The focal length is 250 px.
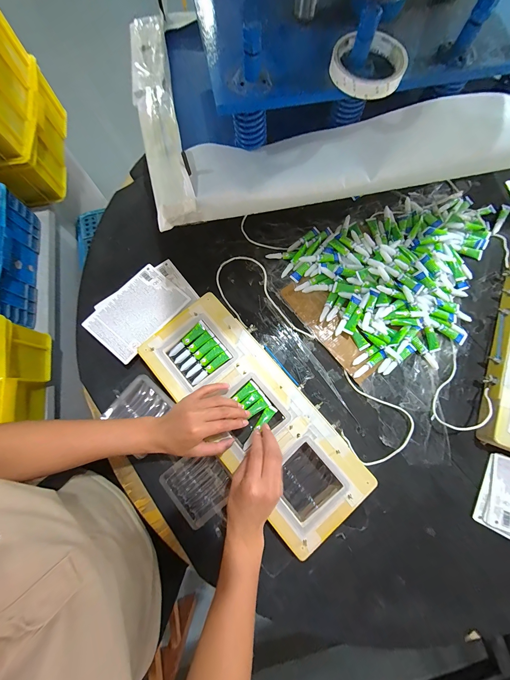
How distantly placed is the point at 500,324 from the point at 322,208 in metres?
0.412

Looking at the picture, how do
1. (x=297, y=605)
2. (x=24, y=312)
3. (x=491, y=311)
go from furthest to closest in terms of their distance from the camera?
(x=24, y=312) > (x=491, y=311) > (x=297, y=605)

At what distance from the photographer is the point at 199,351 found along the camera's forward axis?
1.459ft

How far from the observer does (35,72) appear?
0.690m

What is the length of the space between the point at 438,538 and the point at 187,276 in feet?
2.086

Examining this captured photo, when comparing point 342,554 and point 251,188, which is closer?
point 251,188

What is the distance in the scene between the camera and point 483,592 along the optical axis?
40.6 cm

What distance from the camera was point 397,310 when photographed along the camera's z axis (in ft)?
1.517

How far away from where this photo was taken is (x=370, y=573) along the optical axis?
0.401 meters

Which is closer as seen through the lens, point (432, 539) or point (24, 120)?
point (432, 539)

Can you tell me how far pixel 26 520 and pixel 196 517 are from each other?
9.93 inches

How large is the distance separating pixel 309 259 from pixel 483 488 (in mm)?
501

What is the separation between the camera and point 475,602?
404mm

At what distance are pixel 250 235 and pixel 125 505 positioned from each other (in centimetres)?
54.0

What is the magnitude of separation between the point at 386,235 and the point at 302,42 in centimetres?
32.1

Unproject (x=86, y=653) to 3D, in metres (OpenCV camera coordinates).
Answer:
(-0.133, 0.246, 0.200)

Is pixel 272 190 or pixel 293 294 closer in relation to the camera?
pixel 272 190

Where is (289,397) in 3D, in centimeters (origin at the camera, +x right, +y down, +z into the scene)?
(5.9, 9.7, 42.6)

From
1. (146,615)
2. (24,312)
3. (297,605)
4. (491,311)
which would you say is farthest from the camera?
(24,312)

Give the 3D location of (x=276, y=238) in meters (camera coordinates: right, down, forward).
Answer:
(0.045, -0.209, 0.524)

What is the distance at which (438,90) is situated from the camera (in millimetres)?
340

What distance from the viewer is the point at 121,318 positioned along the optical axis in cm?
47.6

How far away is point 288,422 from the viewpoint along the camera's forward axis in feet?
1.381
